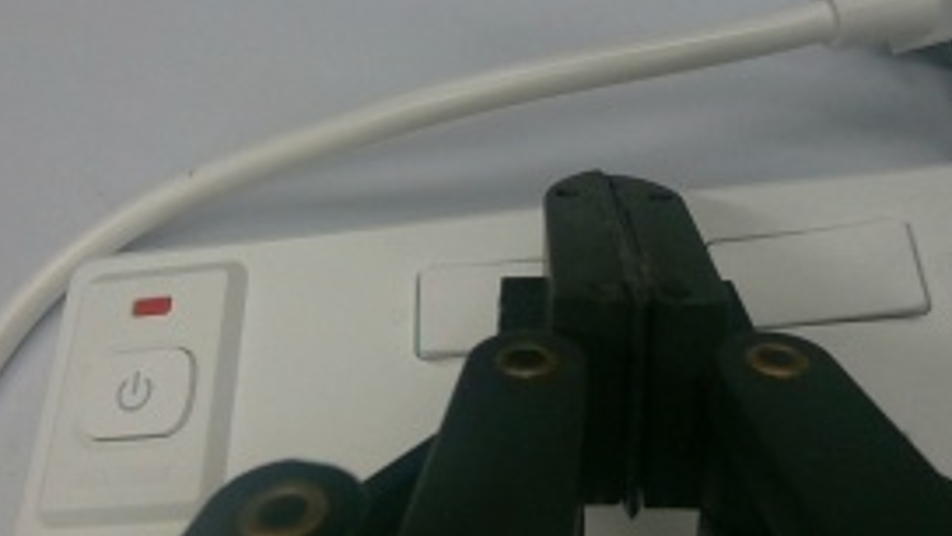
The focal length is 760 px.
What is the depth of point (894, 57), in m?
0.15
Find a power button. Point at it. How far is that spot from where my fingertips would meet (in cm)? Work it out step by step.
Where the fingertips would meet: pixel (601, 239), depth ≈ 11.2 cm
Power button: pixel (138, 387), depth ≈ 11.6 cm
Forward = object depth - fingertip depth = 11.6 - 11.2 = 0.4 cm
Right of the fingertips ≈ -7.1 cm
Down from the fingertips ≈ 2.3 cm
Distance = sqrt(forward^2 + right^2 + down^2) = sqrt(0.4^2 + (-7.1)^2 + 2.3^2) = 7.5 cm
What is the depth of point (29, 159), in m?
0.17
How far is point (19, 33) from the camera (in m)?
0.19
